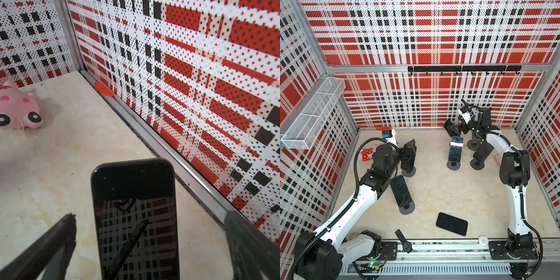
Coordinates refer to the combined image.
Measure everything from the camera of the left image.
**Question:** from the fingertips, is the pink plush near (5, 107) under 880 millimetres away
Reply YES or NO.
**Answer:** YES

